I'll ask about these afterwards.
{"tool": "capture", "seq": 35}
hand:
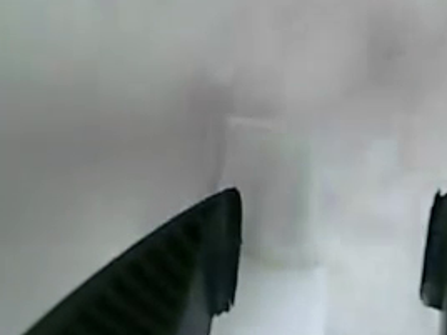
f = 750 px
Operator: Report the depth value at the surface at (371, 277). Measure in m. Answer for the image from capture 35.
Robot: The camera is separated from the surface at (371, 277) by 0.16 m.
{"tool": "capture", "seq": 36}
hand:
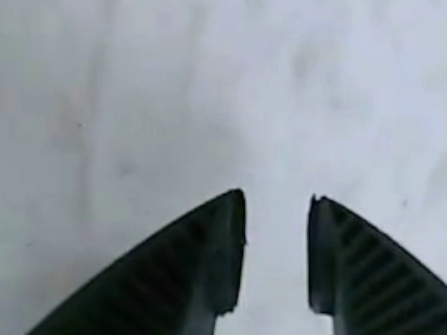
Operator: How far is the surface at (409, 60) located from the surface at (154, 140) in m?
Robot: The surface at (154, 140) lies at a distance from the surface at (409, 60) of about 0.06 m.
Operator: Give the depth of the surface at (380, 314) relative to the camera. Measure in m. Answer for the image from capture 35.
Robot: The camera sees the surface at (380, 314) at a depth of 0.16 m.
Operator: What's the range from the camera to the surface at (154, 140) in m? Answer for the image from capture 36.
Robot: Seen from the camera, the surface at (154, 140) lies at a depth of 0.17 m.
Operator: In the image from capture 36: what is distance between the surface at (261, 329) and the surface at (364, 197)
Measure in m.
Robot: Measured in 3D, the distance from the surface at (261, 329) to the surface at (364, 197) is 0.04 m.
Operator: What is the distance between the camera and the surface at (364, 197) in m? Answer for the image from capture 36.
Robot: Relative to the camera, the surface at (364, 197) sits at a depth of 0.17 m.
